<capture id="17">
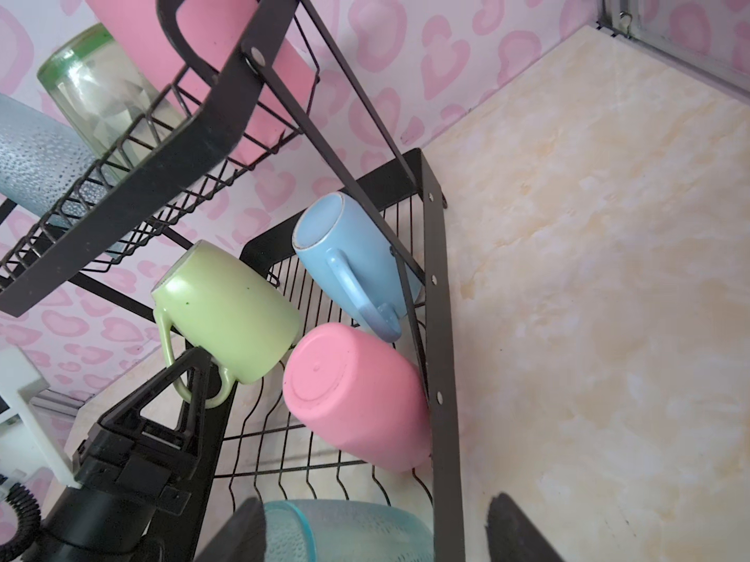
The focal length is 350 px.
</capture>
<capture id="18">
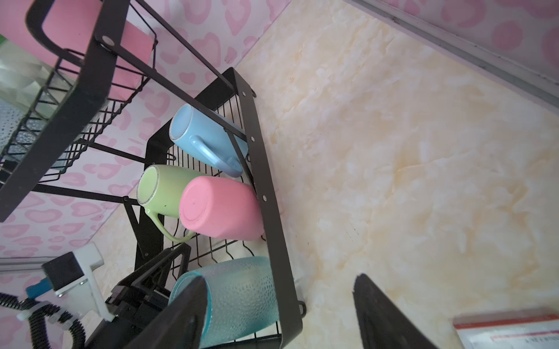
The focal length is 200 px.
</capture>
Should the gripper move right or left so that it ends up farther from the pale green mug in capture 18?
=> Right
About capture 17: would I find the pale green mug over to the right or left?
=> Left
